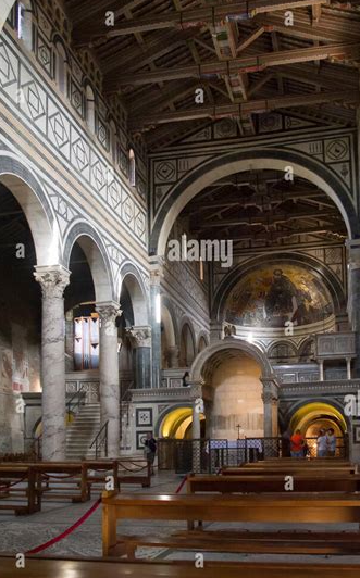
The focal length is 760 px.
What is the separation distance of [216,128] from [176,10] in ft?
27.6

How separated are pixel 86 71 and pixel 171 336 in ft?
44.9

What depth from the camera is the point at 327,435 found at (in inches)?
821

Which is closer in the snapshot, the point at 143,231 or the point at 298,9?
the point at 298,9

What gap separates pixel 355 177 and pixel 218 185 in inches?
291

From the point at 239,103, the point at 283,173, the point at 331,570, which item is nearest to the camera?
the point at 331,570

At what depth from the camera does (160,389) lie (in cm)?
2535

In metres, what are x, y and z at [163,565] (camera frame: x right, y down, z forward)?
(-0.06, 0.96, 2.65)

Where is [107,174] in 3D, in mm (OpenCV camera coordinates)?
(-2360, -3722, 24557)

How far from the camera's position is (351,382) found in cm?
2551

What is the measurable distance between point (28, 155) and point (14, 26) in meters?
3.09

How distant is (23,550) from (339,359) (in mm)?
23355

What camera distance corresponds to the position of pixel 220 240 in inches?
1637

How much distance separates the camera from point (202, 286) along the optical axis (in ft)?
137

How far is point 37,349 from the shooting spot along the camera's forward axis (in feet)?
97.5

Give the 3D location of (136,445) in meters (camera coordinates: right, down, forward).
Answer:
(-1.47, 5.34, 25.82)

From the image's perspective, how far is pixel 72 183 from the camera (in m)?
20.9

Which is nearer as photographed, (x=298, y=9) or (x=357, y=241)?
(x=298, y=9)

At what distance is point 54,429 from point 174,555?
1342cm

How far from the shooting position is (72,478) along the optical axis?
55.0 feet

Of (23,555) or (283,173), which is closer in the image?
(23,555)

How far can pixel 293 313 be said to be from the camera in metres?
44.0

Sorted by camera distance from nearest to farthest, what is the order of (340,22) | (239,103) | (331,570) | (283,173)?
(331,570), (340,22), (239,103), (283,173)
